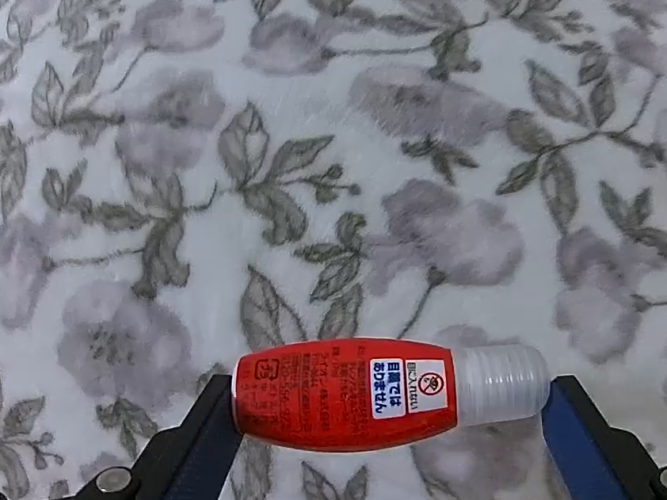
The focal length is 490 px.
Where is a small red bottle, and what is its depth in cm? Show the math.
Pixel: (363, 391)
Edge pixels: (389, 339), (393, 446)
Span in the image = √((393 - 389)² + (446 - 339)²) = 107 px
True span ≈ 2.5 cm
Distance from the camera = focal length · true span / span in the image = 490 · 2.5 / 107 = 11.4 cm
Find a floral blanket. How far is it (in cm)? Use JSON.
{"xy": [275, 70], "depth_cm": 24.2}
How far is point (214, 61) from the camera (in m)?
0.24
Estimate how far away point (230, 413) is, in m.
0.10
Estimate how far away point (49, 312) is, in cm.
19.8
